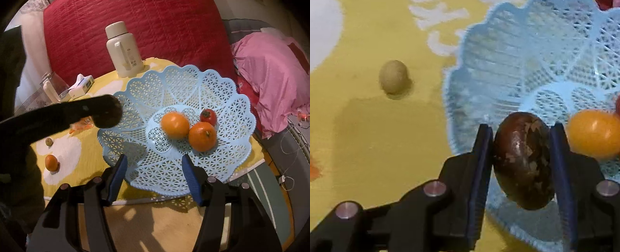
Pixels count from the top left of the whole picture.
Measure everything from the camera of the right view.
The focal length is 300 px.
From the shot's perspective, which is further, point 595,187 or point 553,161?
point 553,161

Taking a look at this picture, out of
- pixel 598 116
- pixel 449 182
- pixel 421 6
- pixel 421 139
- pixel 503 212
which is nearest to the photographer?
pixel 449 182

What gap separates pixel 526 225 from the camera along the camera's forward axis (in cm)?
14.3

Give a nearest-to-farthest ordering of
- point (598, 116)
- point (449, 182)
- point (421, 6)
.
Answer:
point (449, 182) → point (598, 116) → point (421, 6)

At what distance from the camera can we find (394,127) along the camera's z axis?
23.3cm

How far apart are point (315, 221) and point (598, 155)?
0.208 metres

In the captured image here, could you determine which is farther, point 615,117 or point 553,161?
point 615,117

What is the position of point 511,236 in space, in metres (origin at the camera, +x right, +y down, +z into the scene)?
(0.028, 0.076, 0.188)

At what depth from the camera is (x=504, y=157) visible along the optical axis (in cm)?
11.8

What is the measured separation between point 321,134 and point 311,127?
13 millimetres

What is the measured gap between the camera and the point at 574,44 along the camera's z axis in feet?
0.808

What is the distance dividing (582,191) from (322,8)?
13.48 inches

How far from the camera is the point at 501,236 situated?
0.188 m

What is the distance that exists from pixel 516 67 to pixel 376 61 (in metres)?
0.134

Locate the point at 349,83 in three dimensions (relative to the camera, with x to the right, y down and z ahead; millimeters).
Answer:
(-106, -33, 255)

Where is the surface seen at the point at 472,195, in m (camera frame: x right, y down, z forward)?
(0.002, 0.021, 0.089)

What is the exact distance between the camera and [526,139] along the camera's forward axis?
0.385ft

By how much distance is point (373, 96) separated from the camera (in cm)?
24.8

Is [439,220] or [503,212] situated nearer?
[439,220]

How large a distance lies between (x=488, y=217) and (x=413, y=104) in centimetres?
11.1

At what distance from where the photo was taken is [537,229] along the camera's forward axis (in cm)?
14.3

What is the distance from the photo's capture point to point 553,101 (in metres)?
0.240

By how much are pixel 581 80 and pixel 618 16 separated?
7.0 centimetres
